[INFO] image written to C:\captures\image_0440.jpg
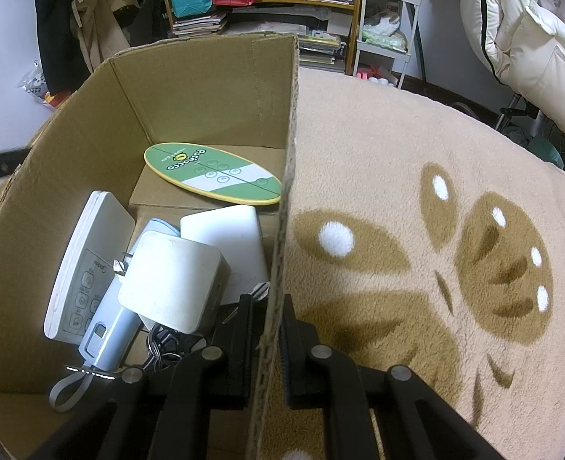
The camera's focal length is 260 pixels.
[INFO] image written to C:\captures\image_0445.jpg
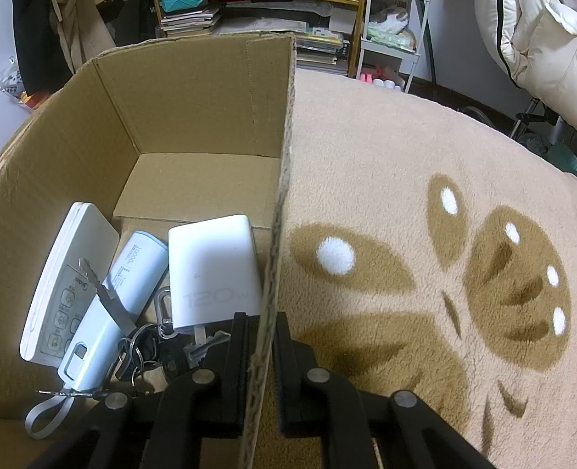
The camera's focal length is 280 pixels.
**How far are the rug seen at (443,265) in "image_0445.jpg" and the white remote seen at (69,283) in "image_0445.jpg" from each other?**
259 mm.

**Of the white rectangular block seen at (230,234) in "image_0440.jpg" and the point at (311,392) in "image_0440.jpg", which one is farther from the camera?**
The white rectangular block seen at (230,234) in "image_0440.jpg".

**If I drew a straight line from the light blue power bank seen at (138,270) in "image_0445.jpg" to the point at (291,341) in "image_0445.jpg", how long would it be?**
109 mm.

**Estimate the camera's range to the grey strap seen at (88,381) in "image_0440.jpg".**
117 mm.

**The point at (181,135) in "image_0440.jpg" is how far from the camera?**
214 mm.

